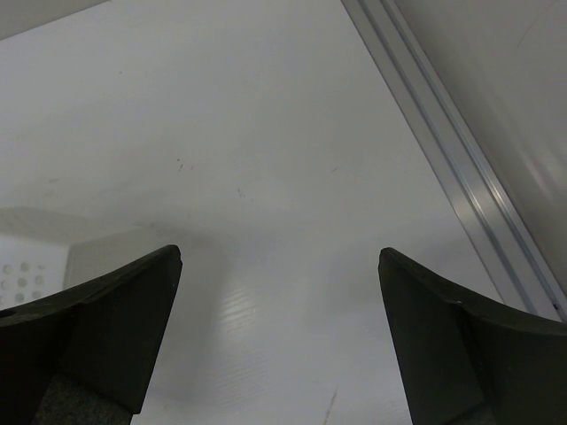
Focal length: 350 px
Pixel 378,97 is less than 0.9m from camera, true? yes
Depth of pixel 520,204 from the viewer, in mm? about 420mm
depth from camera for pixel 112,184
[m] about 0.447m
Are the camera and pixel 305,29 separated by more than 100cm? no
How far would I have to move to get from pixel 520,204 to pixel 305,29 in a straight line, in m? about 0.365m
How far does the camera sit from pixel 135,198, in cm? about 44.1cm
